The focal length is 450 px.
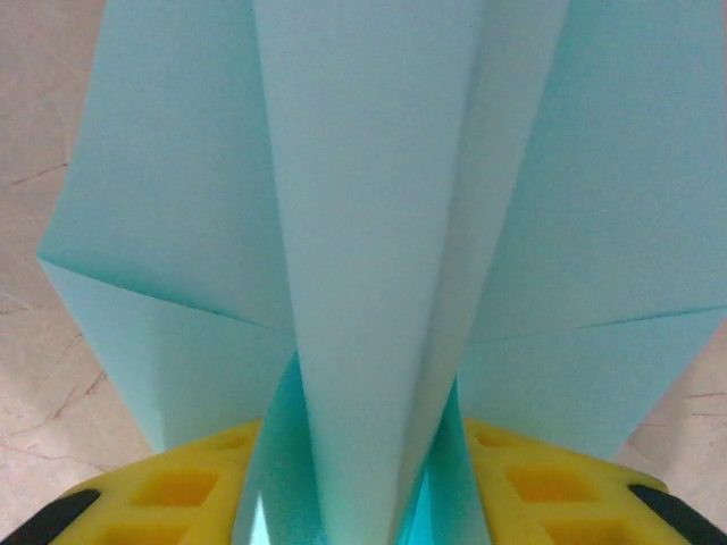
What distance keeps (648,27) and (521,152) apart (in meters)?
0.033

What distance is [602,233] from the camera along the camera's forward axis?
88 mm

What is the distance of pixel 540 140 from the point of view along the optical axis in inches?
3.37

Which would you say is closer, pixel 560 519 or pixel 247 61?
pixel 560 519

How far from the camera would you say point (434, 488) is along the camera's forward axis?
81 mm

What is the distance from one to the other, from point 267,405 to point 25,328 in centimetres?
5.1

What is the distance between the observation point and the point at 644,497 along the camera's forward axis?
0.060 meters

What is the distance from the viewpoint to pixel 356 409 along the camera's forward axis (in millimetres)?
75

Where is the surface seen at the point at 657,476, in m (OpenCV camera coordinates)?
(0.066, 0.045, 0.097)

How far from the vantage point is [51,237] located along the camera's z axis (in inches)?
3.43

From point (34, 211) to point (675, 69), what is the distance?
12.7 cm

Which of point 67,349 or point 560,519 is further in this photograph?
point 67,349

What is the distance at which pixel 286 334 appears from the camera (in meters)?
0.089

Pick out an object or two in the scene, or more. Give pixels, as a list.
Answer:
- paper plane (364,284)

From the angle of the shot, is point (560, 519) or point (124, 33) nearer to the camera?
point (560, 519)

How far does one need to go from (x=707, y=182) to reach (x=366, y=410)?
80 mm

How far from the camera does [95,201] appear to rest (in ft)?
0.283

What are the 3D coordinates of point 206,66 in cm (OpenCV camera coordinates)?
(-2.8, -3.9, 8.3)
